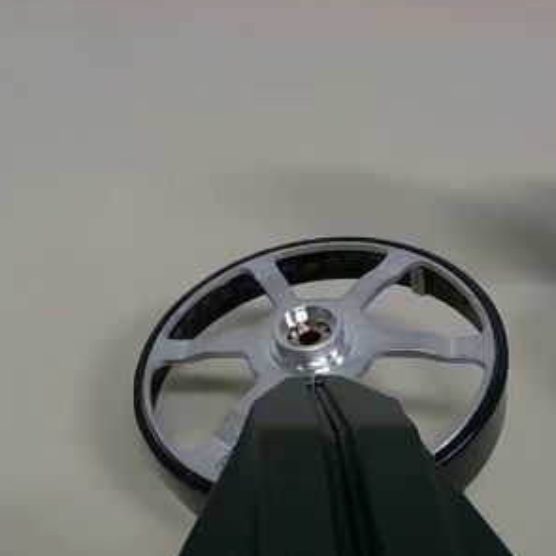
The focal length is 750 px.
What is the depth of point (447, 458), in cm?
14.3
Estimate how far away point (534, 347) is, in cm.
21.2
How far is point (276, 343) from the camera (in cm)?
15.9
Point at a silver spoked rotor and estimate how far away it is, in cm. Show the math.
Location: (311, 338)
Opposite edges: (135, 379), (504, 335)
Size in pixels = sqrt((504 - 135)**2 + (379 - 335)**2) = 372 px
Physical size ~ 8.3 cm
Distance from the camera = focal length * physical size / size in pixels = 750 * 8.3 / 372 = 16.7 cm
